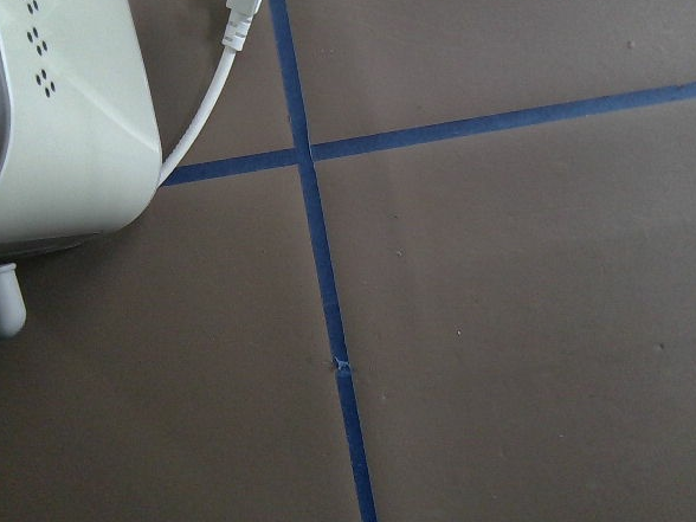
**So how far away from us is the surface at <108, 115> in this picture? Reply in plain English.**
From where the picture was taken, the surface at <108, 115> is about 23.0 centimetres away.

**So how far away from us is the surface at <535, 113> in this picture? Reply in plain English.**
From where the picture was taken, the surface at <535, 113> is about 33.3 centimetres away.

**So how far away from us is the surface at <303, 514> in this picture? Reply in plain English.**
From where the picture was taken, the surface at <303, 514> is about 35.5 centimetres away.

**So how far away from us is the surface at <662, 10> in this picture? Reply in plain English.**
From where the picture was taken, the surface at <662, 10> is about 32.9 centimetres away.

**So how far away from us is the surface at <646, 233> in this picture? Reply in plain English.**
From where the picture was taken, the surface at <646, 233> is about 34.5 centimetres away.

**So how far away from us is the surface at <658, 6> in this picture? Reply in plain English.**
From where the picture was taken, the surface at <658, 6> is about 32.9 centimetres away.

